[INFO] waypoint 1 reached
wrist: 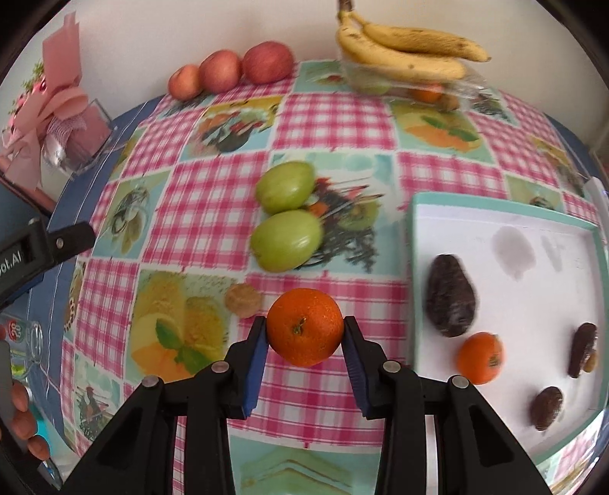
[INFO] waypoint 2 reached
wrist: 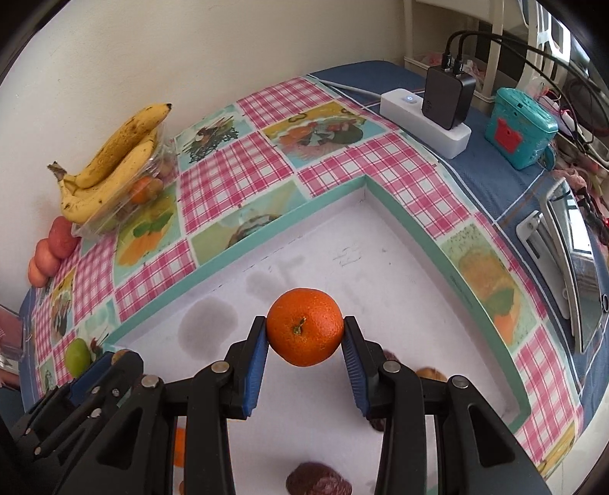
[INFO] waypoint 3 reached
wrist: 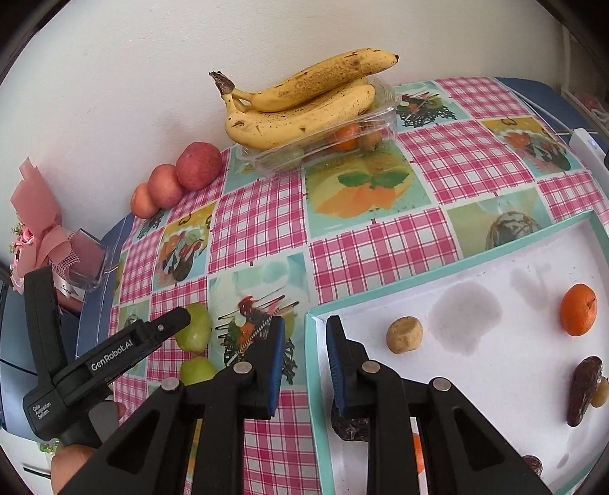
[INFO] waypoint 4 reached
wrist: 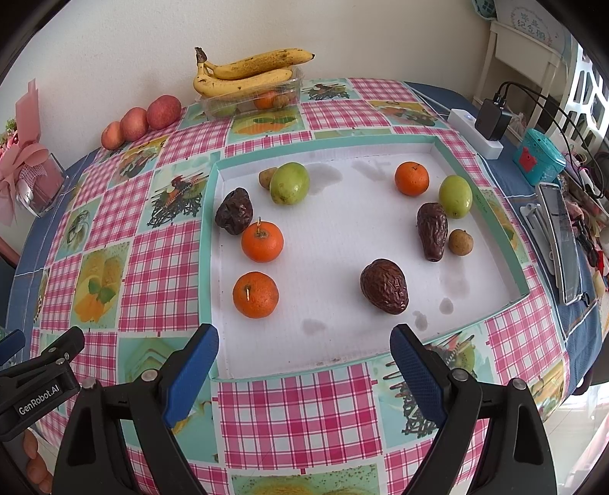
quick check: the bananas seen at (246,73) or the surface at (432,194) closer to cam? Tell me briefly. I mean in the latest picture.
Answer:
Should be the surface at (432,194).
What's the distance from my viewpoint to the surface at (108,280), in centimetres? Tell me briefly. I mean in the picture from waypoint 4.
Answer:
Approximately 21.5 centimetres.
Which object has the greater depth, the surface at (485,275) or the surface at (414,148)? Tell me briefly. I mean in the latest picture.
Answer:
I think the surface at (414,148).
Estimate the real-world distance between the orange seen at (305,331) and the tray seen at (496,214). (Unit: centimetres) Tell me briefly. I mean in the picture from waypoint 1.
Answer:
Close to 18.8 centimetres.
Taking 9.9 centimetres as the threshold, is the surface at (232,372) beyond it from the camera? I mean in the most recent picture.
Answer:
yes
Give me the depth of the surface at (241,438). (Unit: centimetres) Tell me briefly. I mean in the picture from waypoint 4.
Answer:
Close to 13.3 centimetres.
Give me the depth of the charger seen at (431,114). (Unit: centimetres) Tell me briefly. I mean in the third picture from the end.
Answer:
Estimated at 19.9 centimetres.
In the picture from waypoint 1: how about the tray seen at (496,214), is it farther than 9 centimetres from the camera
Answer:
yes
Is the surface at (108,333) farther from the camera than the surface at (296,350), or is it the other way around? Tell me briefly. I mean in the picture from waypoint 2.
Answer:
The surface at (108,333), by depth.
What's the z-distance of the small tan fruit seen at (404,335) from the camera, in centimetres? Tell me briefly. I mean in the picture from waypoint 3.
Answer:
Looks like 13.2 centimetres.
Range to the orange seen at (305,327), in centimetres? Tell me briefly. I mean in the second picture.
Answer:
9.7 centimetres from the camera.
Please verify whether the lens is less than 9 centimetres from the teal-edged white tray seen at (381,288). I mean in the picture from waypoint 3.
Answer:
no
